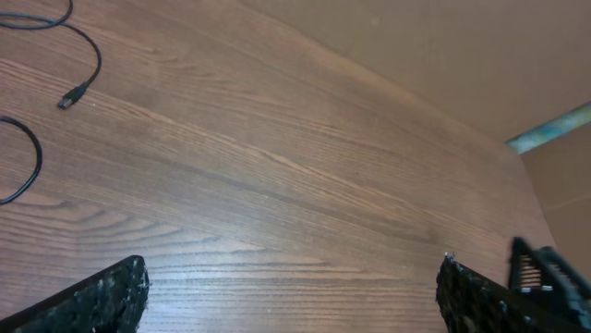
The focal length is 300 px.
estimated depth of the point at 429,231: 62.3 cm
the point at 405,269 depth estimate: 54.3 cm
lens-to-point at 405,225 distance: 59.6 cm
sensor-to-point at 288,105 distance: 58.8 cm
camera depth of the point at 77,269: 31.8 cm
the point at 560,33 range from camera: 69.5 cm
